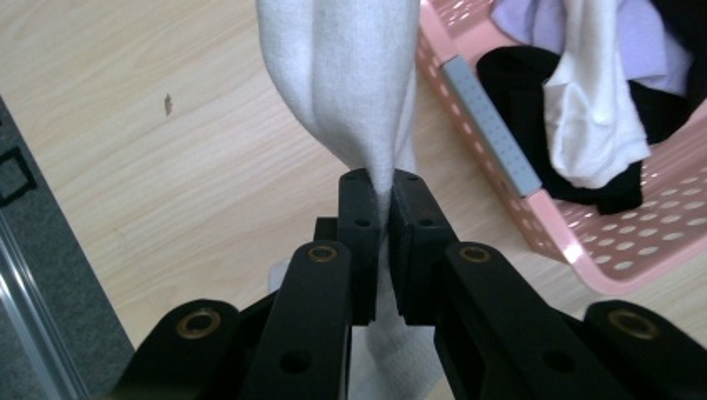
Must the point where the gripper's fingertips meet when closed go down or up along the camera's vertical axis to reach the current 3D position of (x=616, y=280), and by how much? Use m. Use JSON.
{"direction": "down", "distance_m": 0.034}

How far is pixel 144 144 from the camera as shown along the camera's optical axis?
0.272m

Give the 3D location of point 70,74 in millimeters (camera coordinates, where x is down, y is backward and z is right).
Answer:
(-96, -275, -216)

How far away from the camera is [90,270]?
36.87 inches

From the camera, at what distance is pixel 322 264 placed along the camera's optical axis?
2.86 inches

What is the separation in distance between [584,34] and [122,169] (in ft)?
1.087

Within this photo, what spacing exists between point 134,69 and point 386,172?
0.852 feet

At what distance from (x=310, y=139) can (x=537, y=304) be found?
8.84 inches

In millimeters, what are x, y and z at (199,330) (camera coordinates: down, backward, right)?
(22, -61, -26)

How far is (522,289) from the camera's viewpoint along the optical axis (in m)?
0.065

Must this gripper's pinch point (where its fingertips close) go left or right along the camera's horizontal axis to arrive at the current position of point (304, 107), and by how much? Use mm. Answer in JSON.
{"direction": "left", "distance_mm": 25}

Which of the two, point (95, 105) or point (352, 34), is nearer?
point (352, 34)

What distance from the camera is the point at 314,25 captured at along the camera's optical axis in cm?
9.6

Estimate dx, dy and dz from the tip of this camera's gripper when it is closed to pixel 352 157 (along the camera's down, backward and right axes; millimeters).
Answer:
(-21, -9, -10)

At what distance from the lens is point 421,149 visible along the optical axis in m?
0.265

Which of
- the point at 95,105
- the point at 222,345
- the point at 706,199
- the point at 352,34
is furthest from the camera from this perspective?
the point at 95,105

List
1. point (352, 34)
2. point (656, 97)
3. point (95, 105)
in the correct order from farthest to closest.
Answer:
1. point (95, 105)
2. point (656, 97)
3. point (352, 34)

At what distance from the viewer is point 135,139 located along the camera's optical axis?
27.2 cm

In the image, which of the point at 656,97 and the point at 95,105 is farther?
the point at 95,105

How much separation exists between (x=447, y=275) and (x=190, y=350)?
0.049m

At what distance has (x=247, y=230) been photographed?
0.877ft

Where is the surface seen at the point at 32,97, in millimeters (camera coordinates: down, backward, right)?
(-79, -276, -246)

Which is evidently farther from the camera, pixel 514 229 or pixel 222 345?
pixel 514 229

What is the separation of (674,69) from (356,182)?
0.895 ft

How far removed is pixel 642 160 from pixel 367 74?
0.243 meters

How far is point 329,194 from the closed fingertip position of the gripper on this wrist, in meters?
0.157

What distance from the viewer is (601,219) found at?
251 millimetres
